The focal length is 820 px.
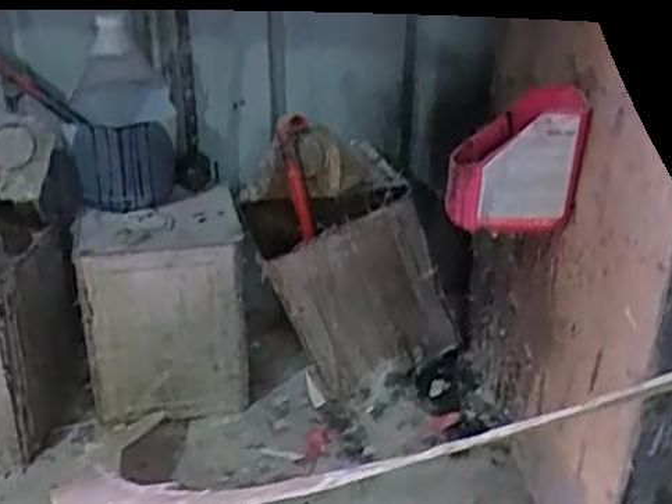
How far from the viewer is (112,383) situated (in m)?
1.202

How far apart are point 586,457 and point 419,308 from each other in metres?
0.436

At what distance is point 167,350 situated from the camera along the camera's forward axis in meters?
1.216

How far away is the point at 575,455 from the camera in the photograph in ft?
2.935

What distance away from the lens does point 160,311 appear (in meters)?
1.191

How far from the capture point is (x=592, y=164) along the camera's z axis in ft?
2.811

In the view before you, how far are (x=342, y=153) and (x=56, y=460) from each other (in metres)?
0.606

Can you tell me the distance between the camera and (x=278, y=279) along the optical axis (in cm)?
117.6

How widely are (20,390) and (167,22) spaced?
1.985 feet

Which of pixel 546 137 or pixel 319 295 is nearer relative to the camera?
pixel 546 137

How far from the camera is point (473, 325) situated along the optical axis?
4.239ft

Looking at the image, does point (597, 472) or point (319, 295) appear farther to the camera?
point (319, 295)

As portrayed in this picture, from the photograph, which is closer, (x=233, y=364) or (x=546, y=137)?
(x=546, y=137)

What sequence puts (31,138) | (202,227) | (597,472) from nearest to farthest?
(597,472), (31,138), (202,227)

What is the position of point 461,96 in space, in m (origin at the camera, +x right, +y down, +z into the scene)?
(0.202, -0.250, 1.335)

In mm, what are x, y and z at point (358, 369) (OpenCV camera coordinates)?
(35, 184, 1293)

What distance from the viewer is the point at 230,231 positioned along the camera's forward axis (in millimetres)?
1182

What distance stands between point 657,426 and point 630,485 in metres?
0.068

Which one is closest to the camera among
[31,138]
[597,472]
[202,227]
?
[597,472]

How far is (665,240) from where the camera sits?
690 mm

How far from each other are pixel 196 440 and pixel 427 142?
606 millimetres

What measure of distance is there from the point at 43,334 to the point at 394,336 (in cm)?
51.9

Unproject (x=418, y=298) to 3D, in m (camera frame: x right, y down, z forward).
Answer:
(0.123, 0.070, 1.243)
